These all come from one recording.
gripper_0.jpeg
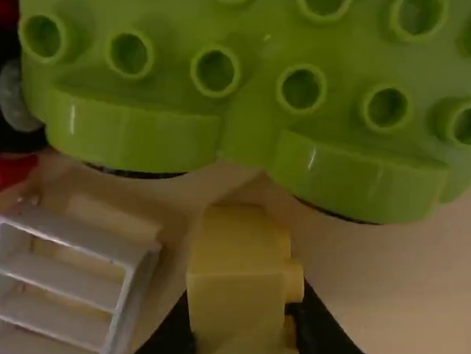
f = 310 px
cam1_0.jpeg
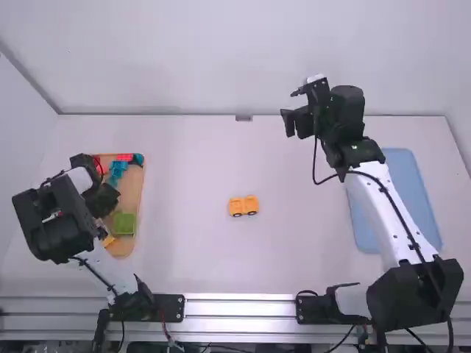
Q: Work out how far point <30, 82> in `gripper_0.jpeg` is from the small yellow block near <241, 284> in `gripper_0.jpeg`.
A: Around 59 mm.
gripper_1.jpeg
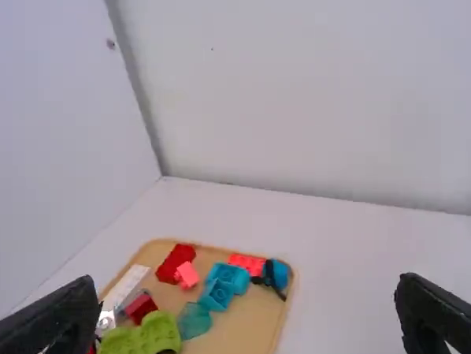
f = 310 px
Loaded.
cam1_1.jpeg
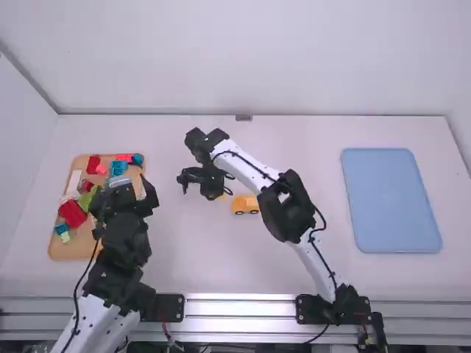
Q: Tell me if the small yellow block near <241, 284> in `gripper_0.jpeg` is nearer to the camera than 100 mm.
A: yes
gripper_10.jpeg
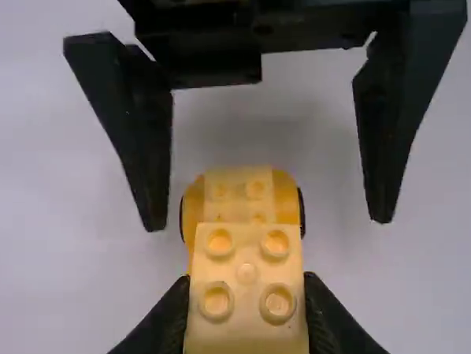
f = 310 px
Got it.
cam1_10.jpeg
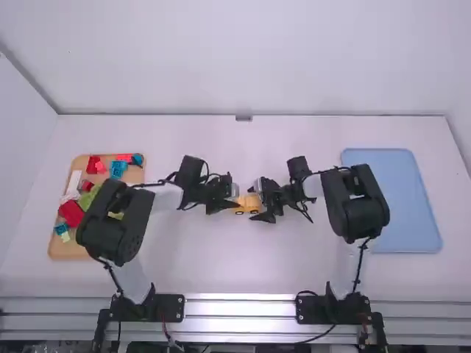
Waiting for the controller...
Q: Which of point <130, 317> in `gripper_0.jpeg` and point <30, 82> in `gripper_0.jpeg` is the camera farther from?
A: Looks like point <130, 317> in `gripper_0.jpeg`.
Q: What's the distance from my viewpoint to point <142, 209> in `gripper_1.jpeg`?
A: About 653 mm.
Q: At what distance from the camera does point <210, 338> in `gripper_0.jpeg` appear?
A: It's roughly 61 mm from the lens.
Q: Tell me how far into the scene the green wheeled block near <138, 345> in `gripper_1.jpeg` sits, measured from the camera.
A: 362 mm, roughly.
